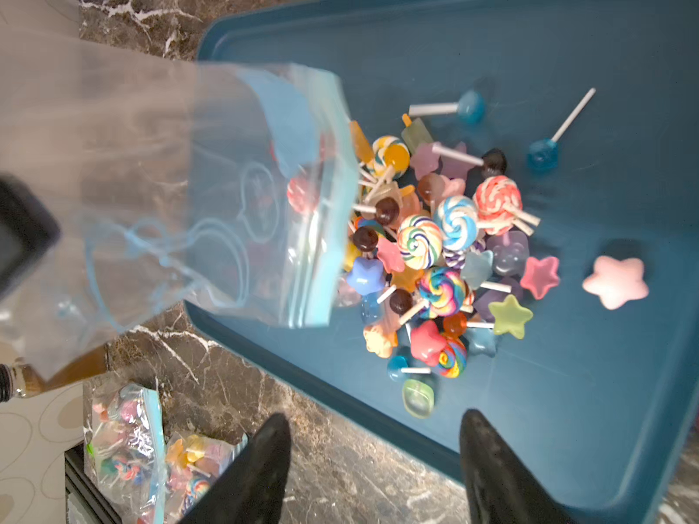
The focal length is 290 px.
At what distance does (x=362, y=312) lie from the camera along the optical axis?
0.687 ft

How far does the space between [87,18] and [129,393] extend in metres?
0.458

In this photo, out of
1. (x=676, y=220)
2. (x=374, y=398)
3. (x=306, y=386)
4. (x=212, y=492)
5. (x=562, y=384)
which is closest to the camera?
(x=212, y=492)

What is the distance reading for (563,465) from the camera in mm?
153

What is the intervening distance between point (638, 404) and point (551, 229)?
9.0 cm

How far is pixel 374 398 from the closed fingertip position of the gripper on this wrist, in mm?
130

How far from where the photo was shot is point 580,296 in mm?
142

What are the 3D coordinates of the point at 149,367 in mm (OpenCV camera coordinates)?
(-253, 125, 399)

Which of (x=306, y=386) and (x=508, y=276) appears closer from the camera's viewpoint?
(x=508, y=276)

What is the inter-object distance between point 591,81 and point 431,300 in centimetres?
12.9

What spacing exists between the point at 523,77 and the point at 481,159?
45 mm

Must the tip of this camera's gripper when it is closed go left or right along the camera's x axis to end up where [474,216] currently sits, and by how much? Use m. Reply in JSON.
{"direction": "right", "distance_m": 0.056}

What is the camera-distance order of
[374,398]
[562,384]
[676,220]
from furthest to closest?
[374,398] > [562,384] > [676,220]

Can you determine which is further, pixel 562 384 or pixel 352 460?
pixel 352 460

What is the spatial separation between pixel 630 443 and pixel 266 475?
0.175 metres

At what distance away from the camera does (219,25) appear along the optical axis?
0.860ft

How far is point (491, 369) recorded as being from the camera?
0.170m

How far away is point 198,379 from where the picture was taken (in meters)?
0.342

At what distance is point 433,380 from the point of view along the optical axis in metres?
0.191

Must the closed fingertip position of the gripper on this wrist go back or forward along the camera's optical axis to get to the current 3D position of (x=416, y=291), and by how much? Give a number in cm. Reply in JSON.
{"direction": "forward", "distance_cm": 7.8}

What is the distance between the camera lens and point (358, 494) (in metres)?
0.235

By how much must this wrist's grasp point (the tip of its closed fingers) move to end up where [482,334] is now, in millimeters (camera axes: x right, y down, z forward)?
(70, -10, 72)

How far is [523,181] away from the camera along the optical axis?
0.152 metres

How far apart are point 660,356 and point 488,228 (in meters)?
0.097

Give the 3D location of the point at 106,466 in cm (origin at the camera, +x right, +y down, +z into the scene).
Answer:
(-30.0, 23.7, 39.4)

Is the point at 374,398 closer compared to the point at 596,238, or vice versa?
the point at 596,238

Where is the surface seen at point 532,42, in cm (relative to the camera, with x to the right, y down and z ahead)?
(9.6, -10.7, 14.5)
